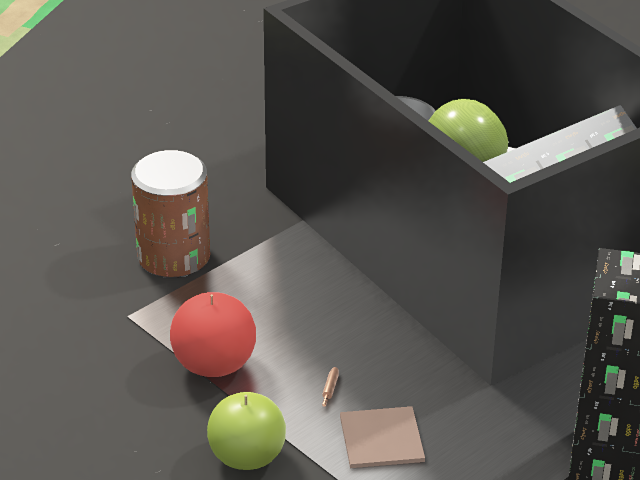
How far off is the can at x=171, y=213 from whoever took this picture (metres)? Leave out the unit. 1.68
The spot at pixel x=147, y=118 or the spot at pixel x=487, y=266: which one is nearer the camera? spot at pixel x=487, y=266
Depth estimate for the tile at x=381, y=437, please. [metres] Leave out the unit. 1.54
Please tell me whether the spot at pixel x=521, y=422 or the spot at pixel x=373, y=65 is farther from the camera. spot at pixel x=373, y=65
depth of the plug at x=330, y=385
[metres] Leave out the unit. 1.59
